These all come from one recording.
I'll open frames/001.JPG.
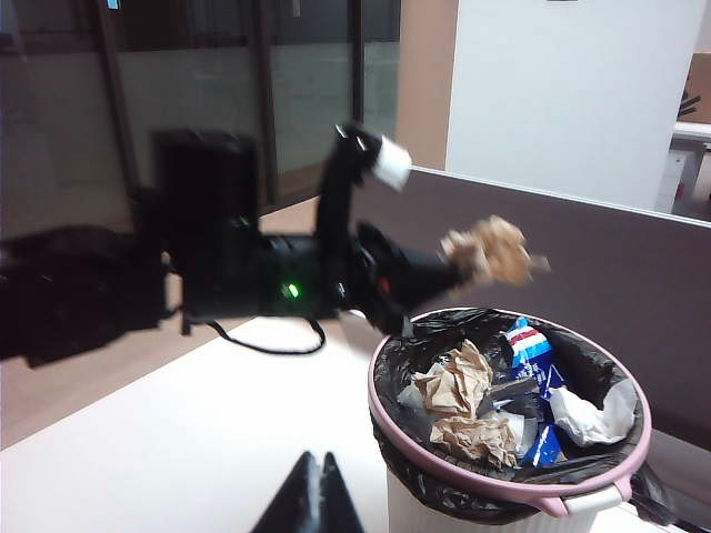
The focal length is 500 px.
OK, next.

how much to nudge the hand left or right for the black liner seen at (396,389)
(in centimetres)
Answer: right by 3.7
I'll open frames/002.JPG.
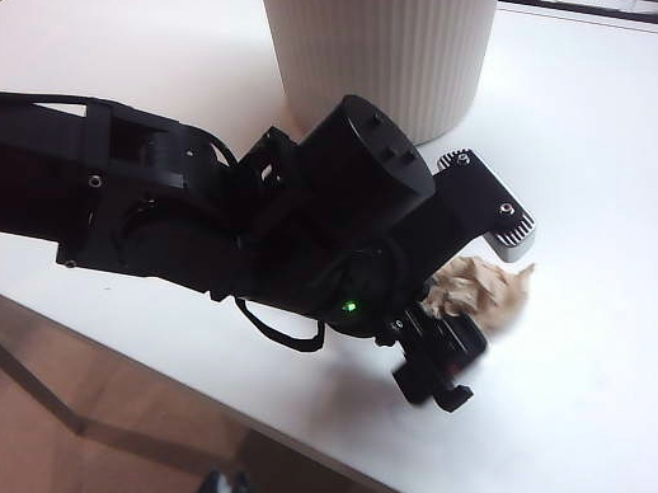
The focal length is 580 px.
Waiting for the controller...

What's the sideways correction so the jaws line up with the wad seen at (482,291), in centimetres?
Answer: right by 15.0
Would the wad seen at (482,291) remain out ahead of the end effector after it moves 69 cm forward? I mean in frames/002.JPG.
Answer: no
